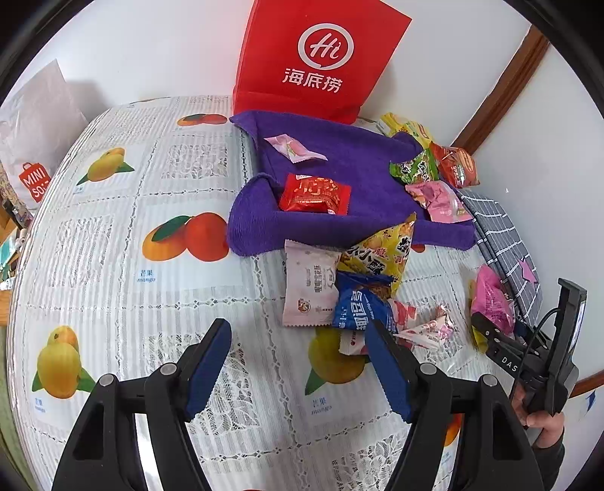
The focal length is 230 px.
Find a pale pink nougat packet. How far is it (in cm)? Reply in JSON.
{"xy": [311, 292], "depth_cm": 18.4}
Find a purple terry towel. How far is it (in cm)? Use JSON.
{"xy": [359, 156], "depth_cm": 34.0}
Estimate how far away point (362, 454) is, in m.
0.133
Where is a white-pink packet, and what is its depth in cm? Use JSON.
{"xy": [284, 144], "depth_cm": 26.8}
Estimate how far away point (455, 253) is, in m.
0.299
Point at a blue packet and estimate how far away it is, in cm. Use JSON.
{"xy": [363, 294], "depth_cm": 18.4}
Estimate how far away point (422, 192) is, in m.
0.308
